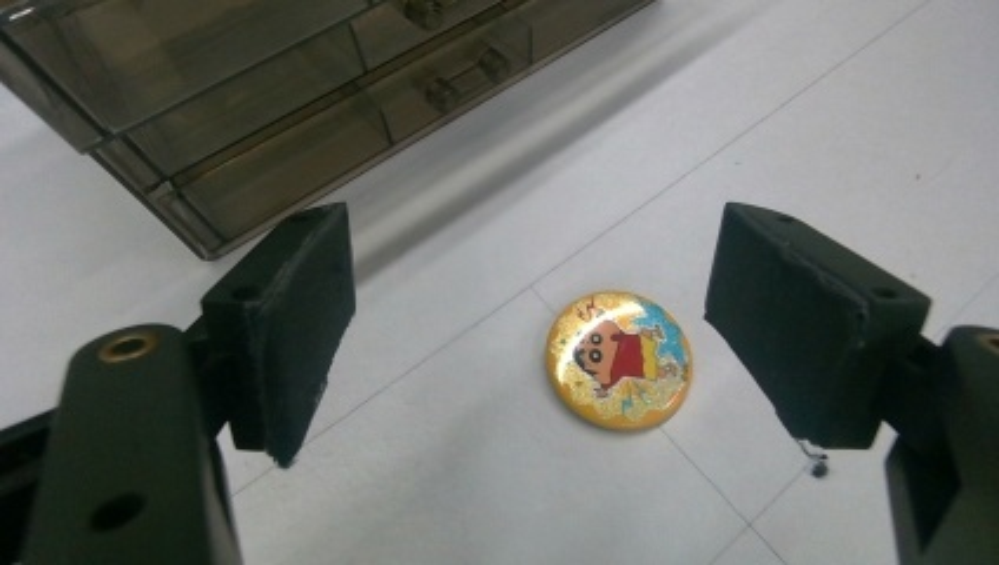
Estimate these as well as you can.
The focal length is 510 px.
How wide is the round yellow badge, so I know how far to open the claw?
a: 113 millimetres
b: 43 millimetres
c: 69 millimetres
b
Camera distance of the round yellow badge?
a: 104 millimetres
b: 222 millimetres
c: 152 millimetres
c
